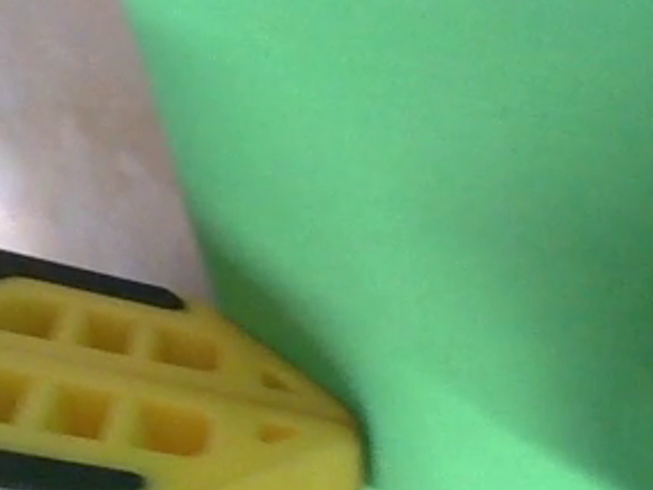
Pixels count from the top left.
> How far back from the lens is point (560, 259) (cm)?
Depth: 10.5 cm.
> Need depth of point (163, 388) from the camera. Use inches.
The camera is 5.1 in from point (163, 388).
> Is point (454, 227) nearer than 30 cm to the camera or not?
Yes.
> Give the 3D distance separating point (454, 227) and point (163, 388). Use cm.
I'd say 4.7 cm.
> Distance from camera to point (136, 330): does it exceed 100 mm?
Yes.
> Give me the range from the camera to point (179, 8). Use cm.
Roughly 15.1 cm from the viewpoint.
